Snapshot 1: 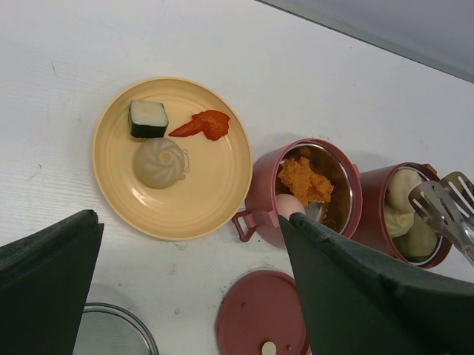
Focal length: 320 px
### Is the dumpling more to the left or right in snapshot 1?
left

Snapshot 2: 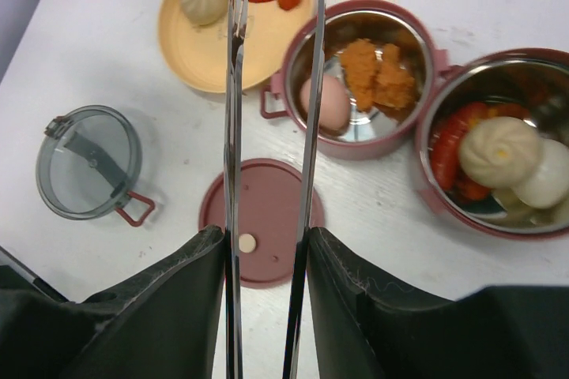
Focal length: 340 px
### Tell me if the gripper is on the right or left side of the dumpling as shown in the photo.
left

